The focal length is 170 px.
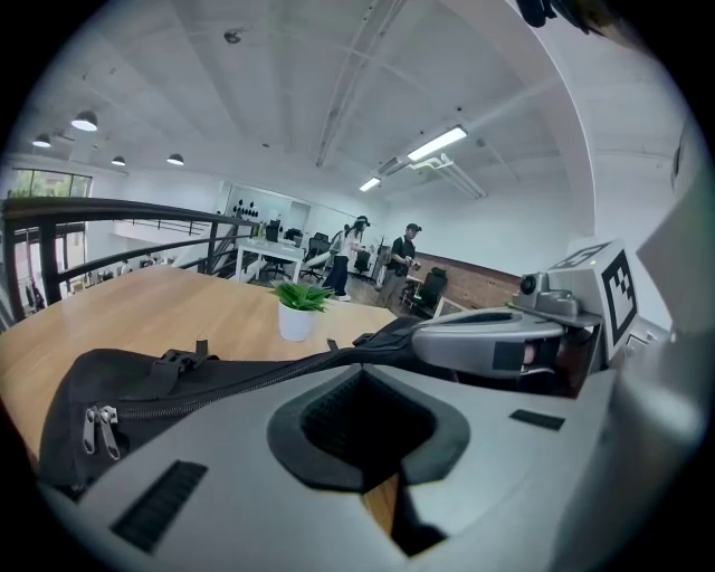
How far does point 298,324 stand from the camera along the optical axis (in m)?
0.387

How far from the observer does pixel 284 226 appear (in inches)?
209.29

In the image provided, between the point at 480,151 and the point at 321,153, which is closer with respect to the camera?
the point at 480,151

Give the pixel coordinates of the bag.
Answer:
[169, 380]

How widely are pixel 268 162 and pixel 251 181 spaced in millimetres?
811

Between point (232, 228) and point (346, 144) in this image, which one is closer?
point (346, 144)

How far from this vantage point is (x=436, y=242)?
11.762ft

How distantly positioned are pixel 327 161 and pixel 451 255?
14.309ft

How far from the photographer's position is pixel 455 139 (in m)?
1.613

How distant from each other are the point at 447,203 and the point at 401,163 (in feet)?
4.961

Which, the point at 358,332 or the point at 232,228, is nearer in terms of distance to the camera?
the point at 358,332

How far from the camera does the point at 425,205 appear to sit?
158.77 inches

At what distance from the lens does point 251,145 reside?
3.876 m

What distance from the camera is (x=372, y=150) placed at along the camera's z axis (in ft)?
10.899

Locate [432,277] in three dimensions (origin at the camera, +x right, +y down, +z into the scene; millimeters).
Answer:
(1618, -127, 3447)

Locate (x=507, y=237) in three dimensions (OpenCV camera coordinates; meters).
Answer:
(2.441, -0.752, 2.155)

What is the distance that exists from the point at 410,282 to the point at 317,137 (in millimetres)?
4226

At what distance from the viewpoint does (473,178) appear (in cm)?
270.4

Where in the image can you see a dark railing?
(113,225)
